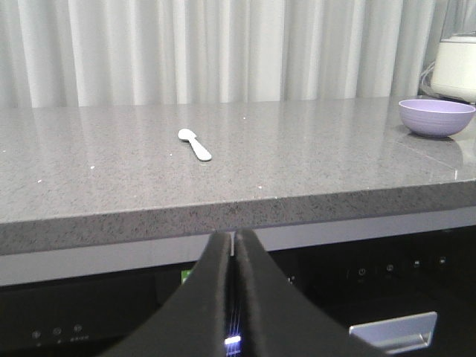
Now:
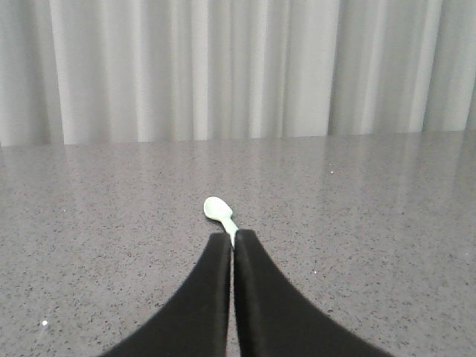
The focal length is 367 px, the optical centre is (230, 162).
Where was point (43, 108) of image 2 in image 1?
[62, 79]
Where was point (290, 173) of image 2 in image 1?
[242, 121]
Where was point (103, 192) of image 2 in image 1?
[112, 130]
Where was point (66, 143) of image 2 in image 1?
[80, 105]
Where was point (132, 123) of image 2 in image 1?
[130, 91]
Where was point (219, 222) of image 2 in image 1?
[188, 141]
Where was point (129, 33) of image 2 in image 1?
[126, 22]
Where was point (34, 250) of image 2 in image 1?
[75, 152]
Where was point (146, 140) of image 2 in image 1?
[141, 104]
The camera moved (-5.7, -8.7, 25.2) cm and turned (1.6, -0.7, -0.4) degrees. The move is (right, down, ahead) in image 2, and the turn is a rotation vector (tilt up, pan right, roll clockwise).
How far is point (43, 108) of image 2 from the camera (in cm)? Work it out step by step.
Same point in image 1: (62, 79)
Lens distortion: small
Without the rotation = (62, 79) rotated by (-1.6, 0.7, 0.4) degrees = (69, 89)
Disparity in x = 69 - 43 = 26 px
Pixels from centre = 69 - 230 = -161 px
Depth = (focal length × move right - pixels from centre × move ahead) / disparity = (367 × (-5.7) - (-161) × 25.2) / 26 = (-2091.9 - (-4057.2)) / 26 = 1965.3 / 26 = 75.6 cm
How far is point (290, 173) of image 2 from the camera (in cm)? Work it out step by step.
Same point in image 1: (242, 121)
Lens distortion: small
Without the rotation = (242, 121) rotated by (-1.6, 0.7, 0.4) degrees = (247, 131)
Disparity in x = 247 - 290 = -43 px
Pixels from centre = 247 - 230 = 17 px
Depth = (focal length × move right - pixels from centre × move ahead) / disparity = (367 × (-5.7) - 17 × 25.2) / (-43) = (-2091.9 - 428.4) / (-43) = -2520.3 / (-43) = 58.6 cm
